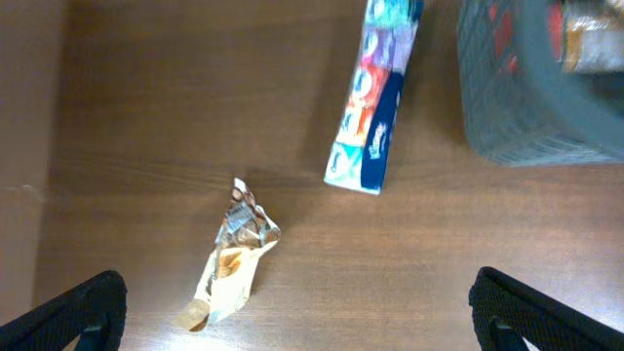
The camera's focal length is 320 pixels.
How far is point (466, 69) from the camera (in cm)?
37.7
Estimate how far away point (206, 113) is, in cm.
51.0
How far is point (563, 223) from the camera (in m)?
0.40
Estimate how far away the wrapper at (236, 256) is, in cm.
40.4
